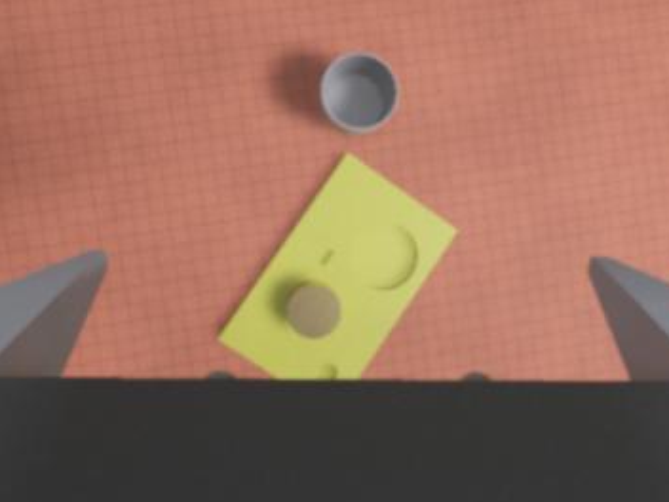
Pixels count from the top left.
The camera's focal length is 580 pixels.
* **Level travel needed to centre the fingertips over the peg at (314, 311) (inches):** 2.7
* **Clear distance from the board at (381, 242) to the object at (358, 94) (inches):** 0.5
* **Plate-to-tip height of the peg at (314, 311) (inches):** 0.9
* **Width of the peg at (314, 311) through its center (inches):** 1.5
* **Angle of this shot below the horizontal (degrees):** 83
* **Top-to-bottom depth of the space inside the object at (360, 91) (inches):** 2.2
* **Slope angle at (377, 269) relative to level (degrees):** 0
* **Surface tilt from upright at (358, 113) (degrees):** 90
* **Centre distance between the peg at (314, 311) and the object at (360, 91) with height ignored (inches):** 6.0
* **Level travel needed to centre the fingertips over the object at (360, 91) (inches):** 3.4
